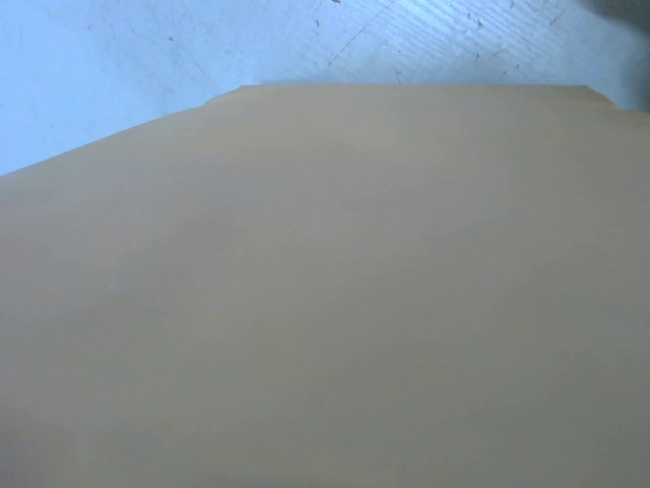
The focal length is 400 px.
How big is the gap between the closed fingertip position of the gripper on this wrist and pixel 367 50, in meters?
0.17

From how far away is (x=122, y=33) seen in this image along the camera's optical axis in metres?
0.30

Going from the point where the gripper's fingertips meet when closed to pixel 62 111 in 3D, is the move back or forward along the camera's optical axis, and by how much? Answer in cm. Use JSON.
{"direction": "forward", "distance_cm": 19.8}

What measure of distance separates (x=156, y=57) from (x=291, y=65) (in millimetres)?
110

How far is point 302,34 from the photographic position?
258mm

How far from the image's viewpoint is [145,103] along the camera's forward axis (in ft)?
1.04

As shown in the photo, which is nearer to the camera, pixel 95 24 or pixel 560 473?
pixel 560 473

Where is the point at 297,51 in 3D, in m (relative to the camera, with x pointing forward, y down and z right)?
(0.263, -0.126, -0.017)

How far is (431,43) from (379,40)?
31 millimetres

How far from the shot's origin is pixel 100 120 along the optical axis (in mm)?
337

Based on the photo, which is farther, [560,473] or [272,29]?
[272,29]

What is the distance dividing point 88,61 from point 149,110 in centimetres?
6.4

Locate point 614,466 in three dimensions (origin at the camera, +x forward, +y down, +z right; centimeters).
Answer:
(2.9, 1.6, 2.1)

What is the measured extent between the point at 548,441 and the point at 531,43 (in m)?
0.25

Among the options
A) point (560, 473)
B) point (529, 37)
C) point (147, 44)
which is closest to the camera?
point (560, 473)

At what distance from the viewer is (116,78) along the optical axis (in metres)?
0.32

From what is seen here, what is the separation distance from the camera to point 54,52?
32.6 centimetres

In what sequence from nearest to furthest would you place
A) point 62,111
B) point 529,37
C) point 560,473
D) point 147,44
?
1. point 560,473
2. point 529,37
3. point 147,44
4. point 62,111

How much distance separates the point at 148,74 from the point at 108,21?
1.87 inches

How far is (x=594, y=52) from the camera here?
0.699ft

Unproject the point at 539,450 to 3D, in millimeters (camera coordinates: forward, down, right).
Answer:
(30, 16, 16)

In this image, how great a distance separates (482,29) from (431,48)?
1.16 inches

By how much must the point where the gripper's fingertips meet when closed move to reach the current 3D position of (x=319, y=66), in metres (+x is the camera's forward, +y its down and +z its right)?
(0.113, -0.135, 0.001)

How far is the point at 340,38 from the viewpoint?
251 millimetres

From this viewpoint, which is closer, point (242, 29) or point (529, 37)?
point (529, 37)

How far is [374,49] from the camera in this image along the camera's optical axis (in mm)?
248

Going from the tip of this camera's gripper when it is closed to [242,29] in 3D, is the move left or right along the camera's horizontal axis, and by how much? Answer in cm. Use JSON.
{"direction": "left", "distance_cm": 5.2}
